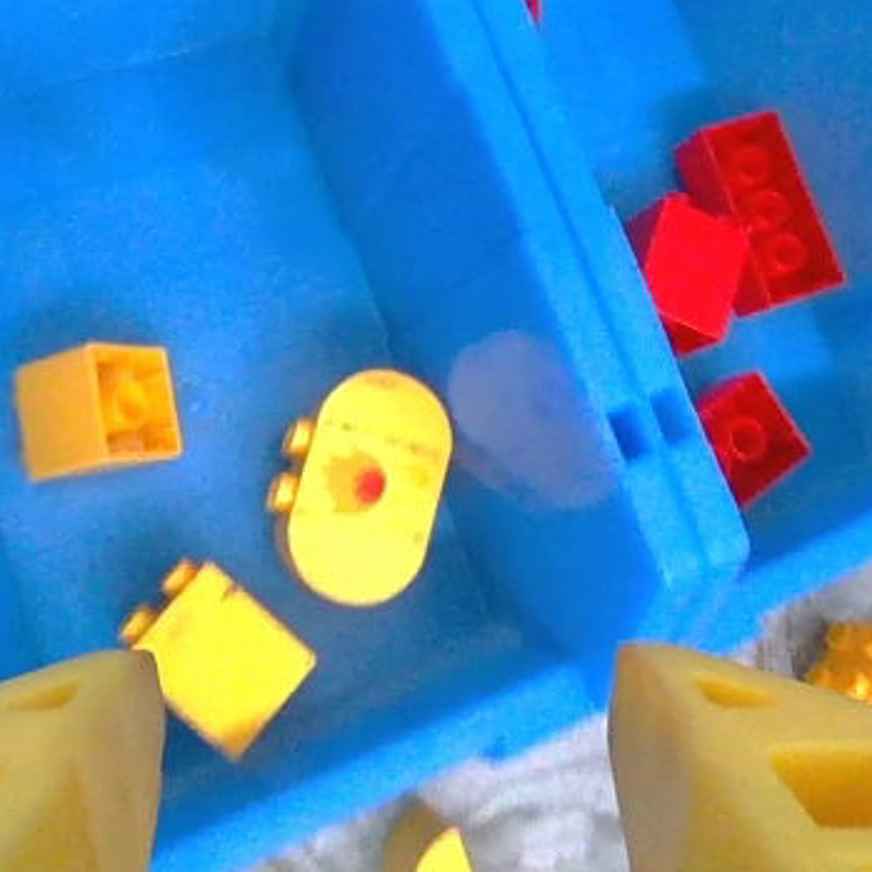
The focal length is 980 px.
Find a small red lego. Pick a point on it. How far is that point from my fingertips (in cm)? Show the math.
Where the fingertips would meet: pixel (383, 702), depth ≈ 9.3 cm
Small red lego: pixel (738, 163), depth ≈ 33.2 cm
Forward = object depth − fingertip depth = 33.2 − 9.3 = 23.9 cm
Right of the fingertips ≈ 12.4 cm
Down from the fingertips ≈ -9.3 cm
Straight-line distance = √(forward² + right² + down²) = √(23.9² + 12.4² + (-9.3)²) = 28.5 cm
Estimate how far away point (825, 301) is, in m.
0.34
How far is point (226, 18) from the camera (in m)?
0.31
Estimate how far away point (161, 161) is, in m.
0.31
